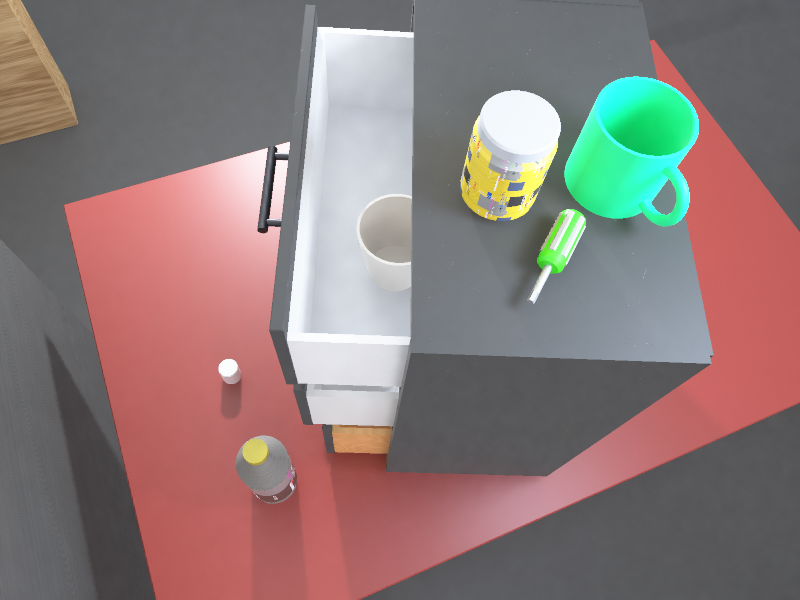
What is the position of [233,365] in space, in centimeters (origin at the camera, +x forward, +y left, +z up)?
(100.5, 25.9, -10.2)

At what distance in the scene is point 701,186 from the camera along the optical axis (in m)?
1.254

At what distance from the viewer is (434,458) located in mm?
892

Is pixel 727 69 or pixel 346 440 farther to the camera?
pixel 727 69

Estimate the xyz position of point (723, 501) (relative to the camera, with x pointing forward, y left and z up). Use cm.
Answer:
(173.3, -86.6, -53.9)

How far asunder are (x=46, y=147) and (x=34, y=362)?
4.032 feet

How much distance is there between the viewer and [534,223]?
1.912ft

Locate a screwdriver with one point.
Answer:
(558, 247)

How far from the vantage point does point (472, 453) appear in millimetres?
859

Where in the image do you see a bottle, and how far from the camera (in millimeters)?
[266, 469], 810 millimeters

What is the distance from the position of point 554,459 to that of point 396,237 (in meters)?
0.390

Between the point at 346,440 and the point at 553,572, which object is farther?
the point at 553,572

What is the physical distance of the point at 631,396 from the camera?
619 mm

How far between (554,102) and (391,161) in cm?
23.0

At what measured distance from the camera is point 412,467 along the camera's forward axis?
95.2 cm

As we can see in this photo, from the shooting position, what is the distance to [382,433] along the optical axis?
2.869 feet

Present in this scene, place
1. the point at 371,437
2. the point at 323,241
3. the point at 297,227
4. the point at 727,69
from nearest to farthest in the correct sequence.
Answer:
1. the point at 297,227
2. the point at 323,241
3. the point at 371,437
4. the point at 727,69

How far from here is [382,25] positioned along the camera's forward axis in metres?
2.409

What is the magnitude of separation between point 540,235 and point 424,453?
1.310ft
